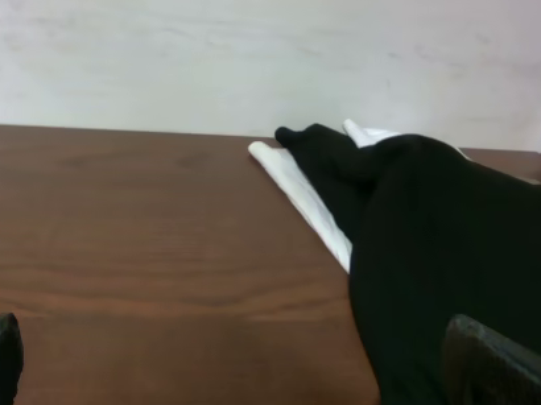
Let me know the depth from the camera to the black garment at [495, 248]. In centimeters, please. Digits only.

37.1

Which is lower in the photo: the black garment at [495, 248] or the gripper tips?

the gripper tips

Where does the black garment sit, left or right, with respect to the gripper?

right

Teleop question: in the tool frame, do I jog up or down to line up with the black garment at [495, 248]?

down

